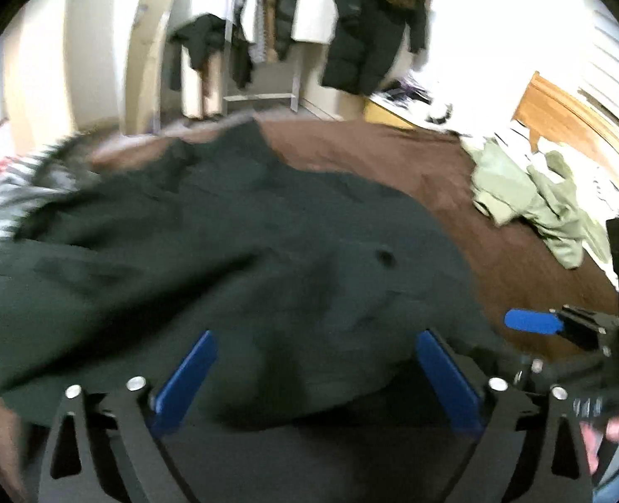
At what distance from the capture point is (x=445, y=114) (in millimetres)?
1209

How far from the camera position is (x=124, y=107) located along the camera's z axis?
135.1cm

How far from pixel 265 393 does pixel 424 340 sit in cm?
11.0

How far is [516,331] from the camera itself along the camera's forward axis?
0.827ft

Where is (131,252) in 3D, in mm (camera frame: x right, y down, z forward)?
(-195, -1, 233)

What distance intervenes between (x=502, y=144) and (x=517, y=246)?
48.0 centimetres

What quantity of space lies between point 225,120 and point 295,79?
66.3cm

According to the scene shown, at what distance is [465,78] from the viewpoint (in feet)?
3.48

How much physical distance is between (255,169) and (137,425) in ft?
1.08

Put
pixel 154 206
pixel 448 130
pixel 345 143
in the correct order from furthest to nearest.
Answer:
pixel 448 130 → pixel 345 143 → pixel 154 206

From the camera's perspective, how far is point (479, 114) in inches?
41.57

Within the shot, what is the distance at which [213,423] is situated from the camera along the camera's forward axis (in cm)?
13.9

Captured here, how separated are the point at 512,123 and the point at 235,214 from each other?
0.96 meters

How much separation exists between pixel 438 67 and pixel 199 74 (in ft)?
5.21

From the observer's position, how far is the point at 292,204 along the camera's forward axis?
308 mm

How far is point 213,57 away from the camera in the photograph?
1.25 metres

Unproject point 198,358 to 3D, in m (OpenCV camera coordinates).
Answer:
(-0.048, 0.045, 0.095)

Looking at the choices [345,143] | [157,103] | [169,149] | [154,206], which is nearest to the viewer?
[154,206]

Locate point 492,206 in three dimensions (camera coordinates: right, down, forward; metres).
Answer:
(0.369, -0.094, 0.418)

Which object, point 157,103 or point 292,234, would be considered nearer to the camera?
point 292,234

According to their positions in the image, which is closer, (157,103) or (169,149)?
(169,149)

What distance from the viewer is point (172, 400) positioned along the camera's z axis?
2.63 inches

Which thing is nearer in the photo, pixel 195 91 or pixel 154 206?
pixel 154 206
